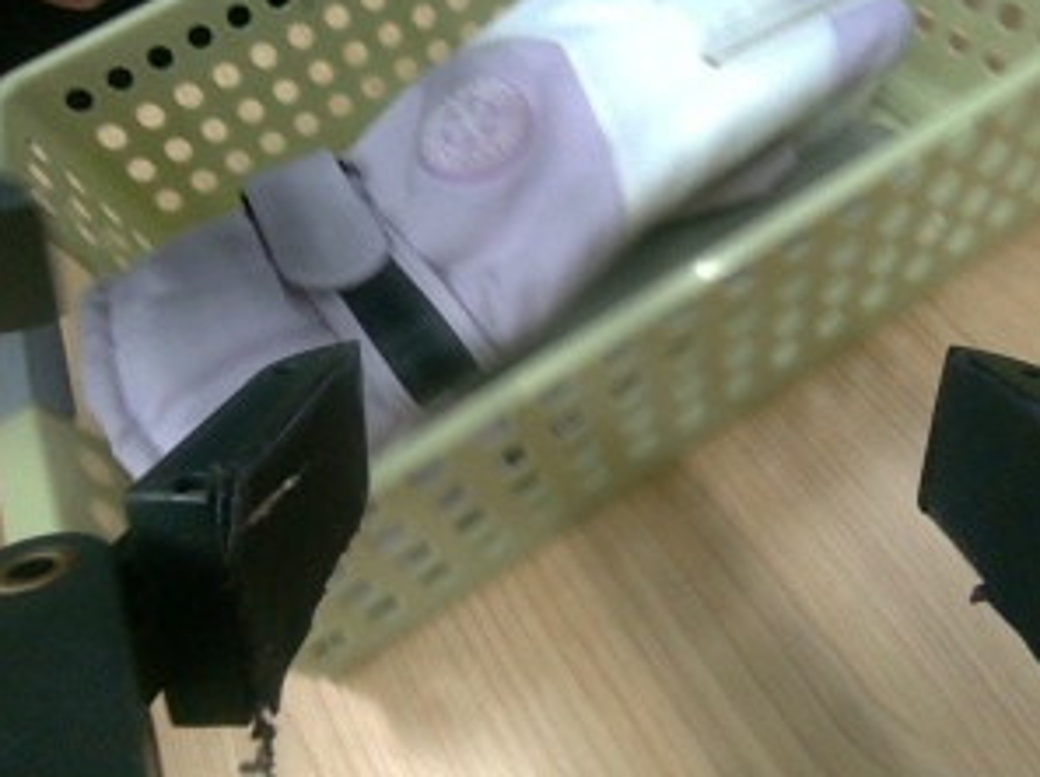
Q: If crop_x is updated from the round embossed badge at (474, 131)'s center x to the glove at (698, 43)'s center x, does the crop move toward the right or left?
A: Right.
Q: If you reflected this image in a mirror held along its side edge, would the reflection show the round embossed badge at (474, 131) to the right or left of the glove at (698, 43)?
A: Right.
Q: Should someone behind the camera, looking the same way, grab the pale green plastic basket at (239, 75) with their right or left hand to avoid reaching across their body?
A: Left.
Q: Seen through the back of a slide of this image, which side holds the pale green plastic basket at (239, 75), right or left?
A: Right.
